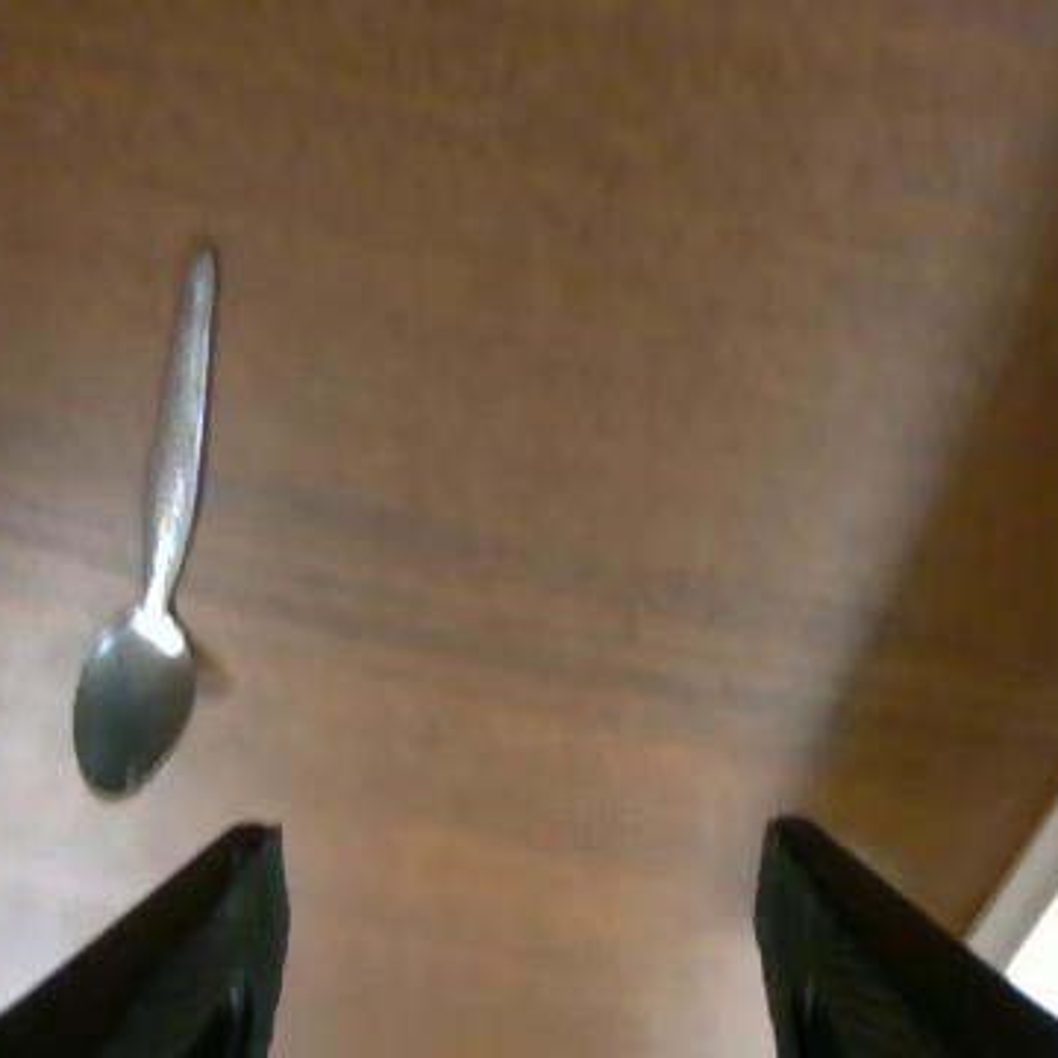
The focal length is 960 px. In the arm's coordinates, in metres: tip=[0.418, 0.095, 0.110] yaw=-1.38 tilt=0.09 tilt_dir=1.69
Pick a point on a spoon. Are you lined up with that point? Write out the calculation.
Spoon: pixel (136, 671)
Spot straight below the gripper: (578, 450)
Gap right in the image ≈ -0.103 m
Gap up in the image ≈ -0.059 m
Image right, in the arm's axes = (cos(yaw), sin(yaw)) = (cos(-1.38), sin(-1.38)) = (0.190, -0.982)
Image up, in the arm's axes = (-sin(yaw), cos(yaw)) = (0.982, 0.190)
Move = gap right × image right + gap up × image up = -0.103 × (0.190, -0.982) + (-0.059) × (0.982, 0.190) = (-0.078, 0.090) m
Target = tip + move = (0.418, 0.095) + (-0.078, 0.090) = (0.340, 0.185) m
Length of the move = √((-0.078)² + 0.090²) = 0.119 m
Lined up (within 0.02 m)? 0.119 ≥ 0.02, so no
